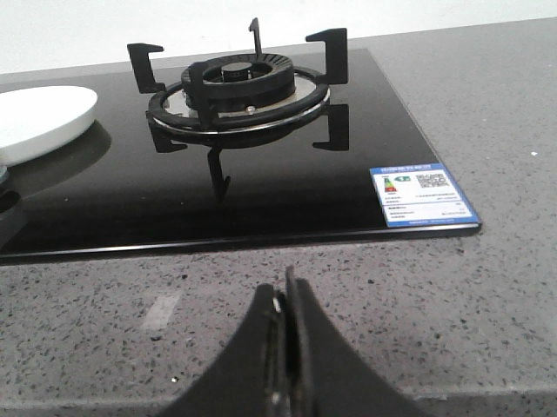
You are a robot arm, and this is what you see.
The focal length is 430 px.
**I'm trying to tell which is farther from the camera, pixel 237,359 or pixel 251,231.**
Pixel 251,231.

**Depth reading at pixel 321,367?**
About 2.7 inches.

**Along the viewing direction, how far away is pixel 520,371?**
About 6.2 inches.

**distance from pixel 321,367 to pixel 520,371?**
About 4.9 inches.

